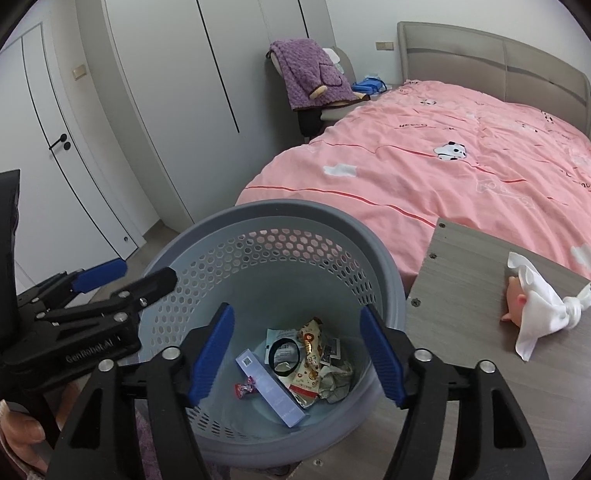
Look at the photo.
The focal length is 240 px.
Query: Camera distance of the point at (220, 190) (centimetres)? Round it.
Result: 133 centimetres
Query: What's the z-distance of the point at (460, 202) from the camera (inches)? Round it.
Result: 14 inches
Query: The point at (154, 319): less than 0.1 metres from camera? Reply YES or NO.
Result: NO
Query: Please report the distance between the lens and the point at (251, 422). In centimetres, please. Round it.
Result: 28 centimetres
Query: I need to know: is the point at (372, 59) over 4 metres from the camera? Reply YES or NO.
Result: NO
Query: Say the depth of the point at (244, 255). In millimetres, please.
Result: 314 millimetres
